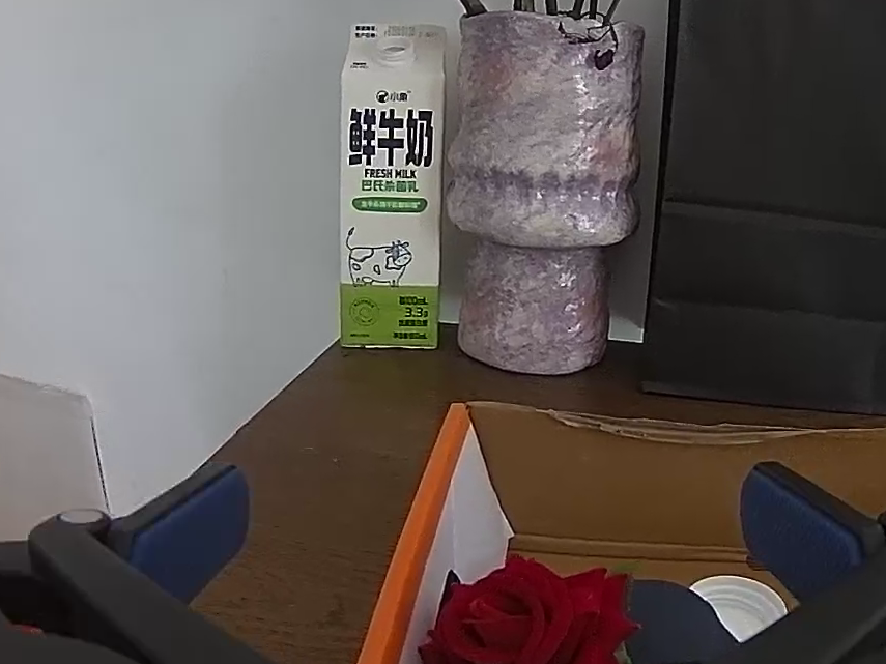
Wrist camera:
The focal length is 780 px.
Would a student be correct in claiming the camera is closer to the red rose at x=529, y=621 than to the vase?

Yes

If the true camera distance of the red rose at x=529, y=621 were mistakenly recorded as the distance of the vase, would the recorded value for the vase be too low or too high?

Too low

